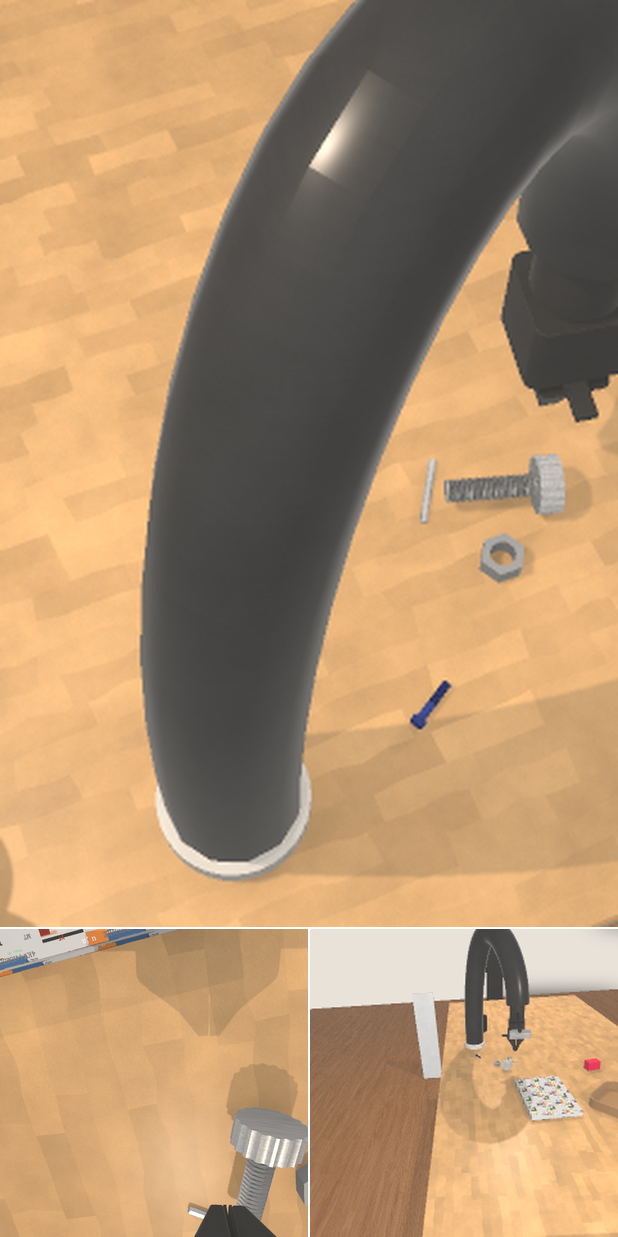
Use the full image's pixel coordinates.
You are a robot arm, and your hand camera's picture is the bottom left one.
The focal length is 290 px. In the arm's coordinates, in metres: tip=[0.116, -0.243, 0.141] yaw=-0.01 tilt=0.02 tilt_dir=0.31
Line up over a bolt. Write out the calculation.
Bolt: pixel (267, 1147)
Going straight down, the gripper lands at: (208, 1120)
Error right in the image ≈ 0.025 m
Error up in the image ≈ 0.003 m
Image right, in the arm's axes = (cos(yaw), sin(yaw)) = (cos(-0.01), sin(-0.01)) = (1.000, -0.010)
Image up, in the arm's axes = (-sin(yaw), cos(yaw)) = (0.010, 1.000)
Move = error right * image right + error up * image up = 0.025 * (1.000, -0.010) + 0.003 * (0.010, 1.000) = (0.025, 0.003) m
Target = tip + move = (0.116, -0.243) + (0.025, 0.003) = (0.141, -0.240) m
Length of the move = sqrt(0.025^2 + 0.003^2) = 0.025 m
Already lined up (within 0.02 m)? 0.025 >= 0.02, so no
